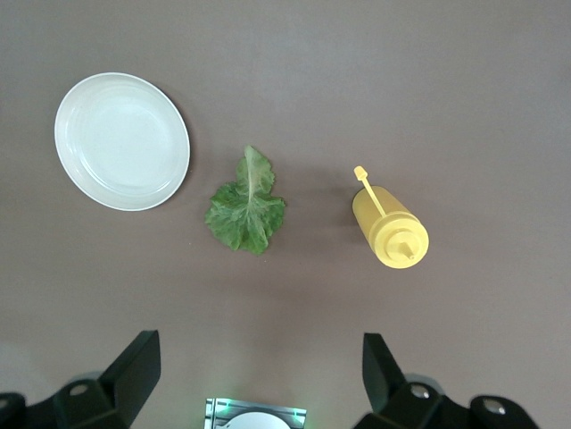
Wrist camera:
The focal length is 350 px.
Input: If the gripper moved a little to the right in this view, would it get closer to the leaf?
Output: no
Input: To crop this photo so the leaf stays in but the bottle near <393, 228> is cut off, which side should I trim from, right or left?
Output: right
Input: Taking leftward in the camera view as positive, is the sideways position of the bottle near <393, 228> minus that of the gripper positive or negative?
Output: negative
